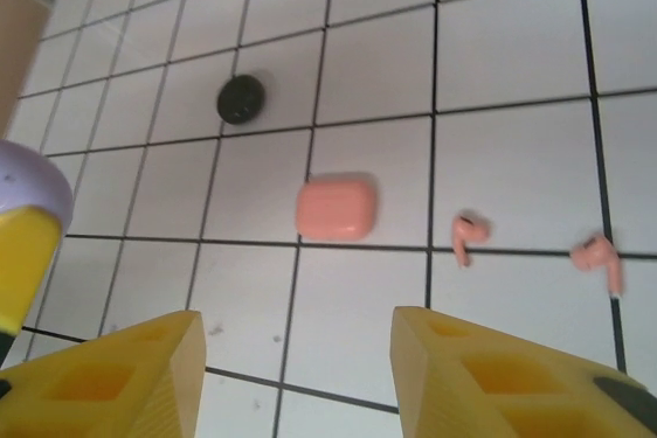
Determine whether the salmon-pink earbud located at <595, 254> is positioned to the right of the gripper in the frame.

Yes

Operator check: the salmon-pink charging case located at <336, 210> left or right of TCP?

Right

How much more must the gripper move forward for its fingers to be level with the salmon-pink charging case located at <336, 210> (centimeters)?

21.1 cm

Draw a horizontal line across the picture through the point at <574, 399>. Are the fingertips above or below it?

Above

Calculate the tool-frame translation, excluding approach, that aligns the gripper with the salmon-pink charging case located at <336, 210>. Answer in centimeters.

Right 3.2 cm / down 10.5 cm

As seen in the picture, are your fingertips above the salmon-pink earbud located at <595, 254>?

No

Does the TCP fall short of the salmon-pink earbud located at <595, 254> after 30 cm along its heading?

No

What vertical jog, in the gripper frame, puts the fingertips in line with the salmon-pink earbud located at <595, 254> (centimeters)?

Down 8.3 cm

